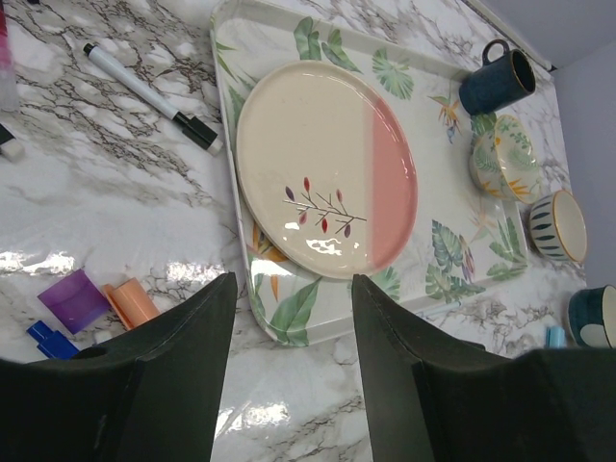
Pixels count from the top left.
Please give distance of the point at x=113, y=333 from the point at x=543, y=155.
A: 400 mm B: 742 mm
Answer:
B: 742 mm
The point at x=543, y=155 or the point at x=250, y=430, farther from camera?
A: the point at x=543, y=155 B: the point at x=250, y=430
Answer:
A: the point at x=543, y=155
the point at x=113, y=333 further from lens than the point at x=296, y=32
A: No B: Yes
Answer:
A: No
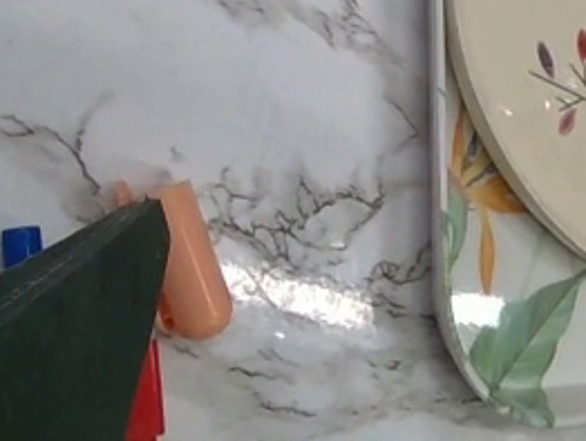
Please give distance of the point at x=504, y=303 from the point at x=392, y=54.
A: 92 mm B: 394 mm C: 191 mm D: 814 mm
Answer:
A: 92 mm
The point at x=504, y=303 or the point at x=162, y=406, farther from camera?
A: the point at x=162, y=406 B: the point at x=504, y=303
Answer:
B: the point at x=504, y=303
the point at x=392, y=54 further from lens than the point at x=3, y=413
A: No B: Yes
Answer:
B: Yes
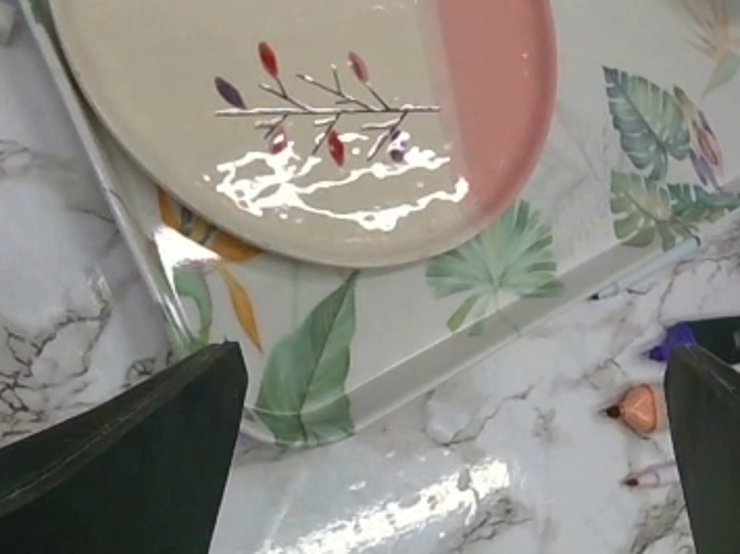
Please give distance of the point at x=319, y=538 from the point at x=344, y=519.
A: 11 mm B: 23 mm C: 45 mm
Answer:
A: 11 mm
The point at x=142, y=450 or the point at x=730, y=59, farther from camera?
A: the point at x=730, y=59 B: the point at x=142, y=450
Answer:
A: the point at x=730, y=59
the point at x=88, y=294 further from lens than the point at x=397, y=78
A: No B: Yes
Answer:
A: No
